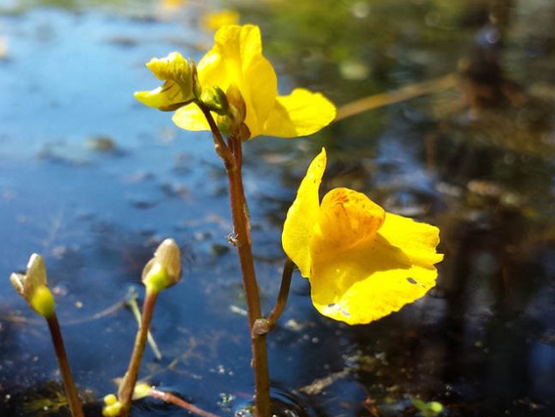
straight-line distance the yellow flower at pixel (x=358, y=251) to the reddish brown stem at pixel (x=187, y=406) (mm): 38
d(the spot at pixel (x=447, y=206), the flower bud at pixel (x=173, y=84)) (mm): 108
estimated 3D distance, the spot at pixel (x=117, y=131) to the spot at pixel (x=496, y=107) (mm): 101
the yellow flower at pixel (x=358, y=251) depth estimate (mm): 132
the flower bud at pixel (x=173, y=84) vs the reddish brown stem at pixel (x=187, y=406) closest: flower bud
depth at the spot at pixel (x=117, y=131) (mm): 257
